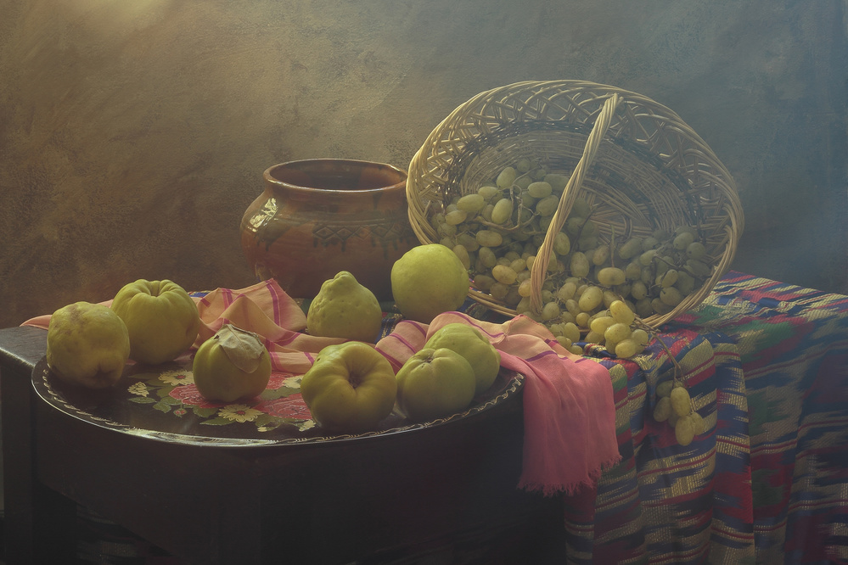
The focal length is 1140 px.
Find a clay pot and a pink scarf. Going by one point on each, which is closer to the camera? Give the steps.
Clay pot: pixel (328, 225), depth: about 129.1 cm
Pink scarf: pixel (522, 348), depth: about 116.4 cm
Comparison: 116.4 < 129.1
Closer to the camera: pink scarf
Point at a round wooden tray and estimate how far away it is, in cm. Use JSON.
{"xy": [222, 422], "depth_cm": 99.0}
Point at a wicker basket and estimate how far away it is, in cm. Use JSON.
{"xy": [595, 162], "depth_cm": 137.8}
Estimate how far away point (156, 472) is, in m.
0.974
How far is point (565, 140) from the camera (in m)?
1.414
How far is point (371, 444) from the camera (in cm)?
97.0
